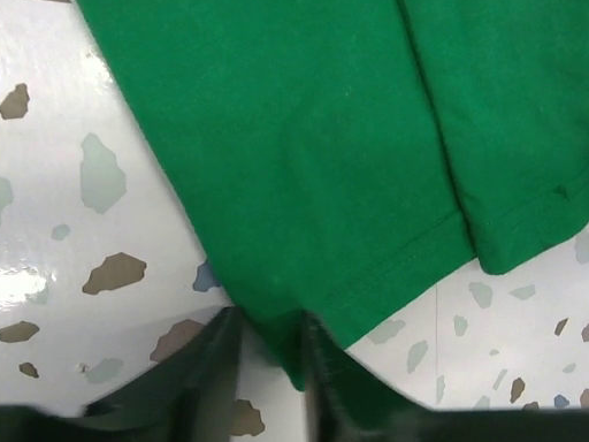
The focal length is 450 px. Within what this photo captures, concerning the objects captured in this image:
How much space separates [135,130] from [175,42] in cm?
2.7

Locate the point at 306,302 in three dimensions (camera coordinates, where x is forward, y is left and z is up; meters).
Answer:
(0.151, -0.004, -0.028)

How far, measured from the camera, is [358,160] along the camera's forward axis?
15.2 cm

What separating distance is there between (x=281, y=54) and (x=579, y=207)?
131 mm

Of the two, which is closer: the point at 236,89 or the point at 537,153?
the point at 236,89

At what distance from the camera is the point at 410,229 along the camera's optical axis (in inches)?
6.36

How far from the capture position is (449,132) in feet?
0.519

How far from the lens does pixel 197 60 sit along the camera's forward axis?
0.131 meters

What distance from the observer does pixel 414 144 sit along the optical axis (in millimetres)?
158

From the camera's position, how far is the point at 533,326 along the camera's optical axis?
0.663 ft

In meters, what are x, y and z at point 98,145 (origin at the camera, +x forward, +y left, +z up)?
(0.129, 0.056, 0.021)

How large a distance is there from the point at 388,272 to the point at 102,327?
3.80 inches

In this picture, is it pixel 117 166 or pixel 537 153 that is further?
pixel 537 153

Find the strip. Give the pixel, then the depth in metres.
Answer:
(297, 138), 0.144 metres

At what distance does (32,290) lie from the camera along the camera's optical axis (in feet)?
0.419

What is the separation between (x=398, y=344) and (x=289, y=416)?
0.168 feet

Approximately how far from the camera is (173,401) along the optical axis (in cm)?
7.5
